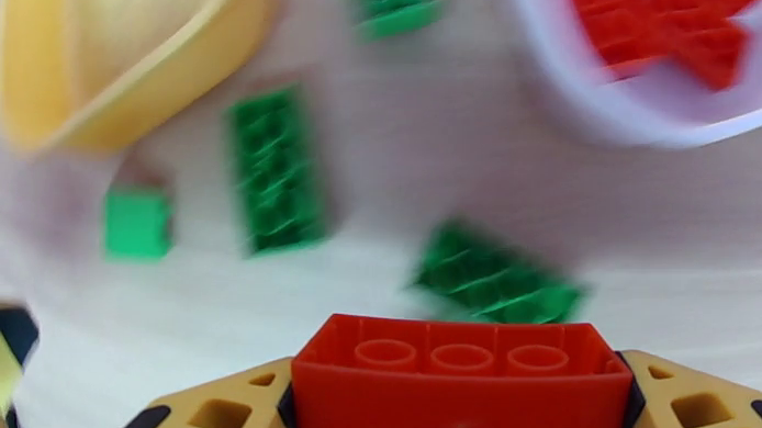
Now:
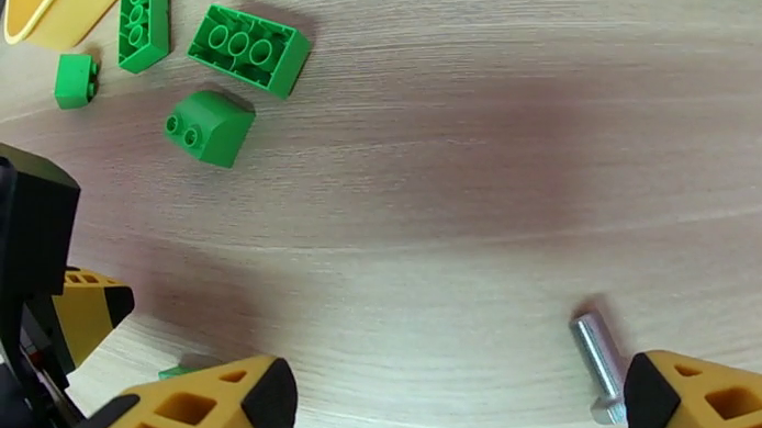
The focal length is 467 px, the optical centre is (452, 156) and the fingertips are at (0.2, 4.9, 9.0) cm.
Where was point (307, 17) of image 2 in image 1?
[558, 246]
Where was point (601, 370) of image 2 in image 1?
out of view
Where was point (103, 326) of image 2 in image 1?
out of view
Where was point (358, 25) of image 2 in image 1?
[630, 265]
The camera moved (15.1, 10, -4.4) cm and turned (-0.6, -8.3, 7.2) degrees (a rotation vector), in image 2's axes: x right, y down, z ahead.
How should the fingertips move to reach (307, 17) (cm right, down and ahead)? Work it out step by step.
In image 1: (558, 246)
Lens distortion: small
With the camera's turn undone = (558, 246) rotated by (0.6, 8.3, -7.2) degrees = (643, 226)
Disparity in x = 643 - 307 = 336 px
Pixels from centre = 643 - 452 = 191 px
Depth = (focal length * move right - pixels from centre * move ahead) / disparity = (467 * 15.1 - 191 * (-4.4)) / 336 = (7051.7 - (-840.4)) / 336 = 7892.1 / 336 = 23.5 cm
Right of the camera: about -7.9 cm
Down from the camera: about -7.6 cm
From the fingertips = (right, down, depth) - fingertips = (-7.9, -7.6, 23.5) - (0.2, 4.9, 9.0) = (-8.1, -12.5, 14.5) cm
Is that point where the fingertips would close? no
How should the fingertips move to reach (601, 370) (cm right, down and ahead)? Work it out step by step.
In image 1: out of view, so can't triangulate
Estimated depth: about 16.7 cm
Right of the camera: about 6.1 cm
Down from the camera: about 8.7 cm
From the fingertips = (right, down, depth) - fingertips = (6.1, 8.7, 16.7) - (0.2, 4.9, 9.0) = (5.9, 3.8, 7.7) cm
Is that point where the fingertips would close? no
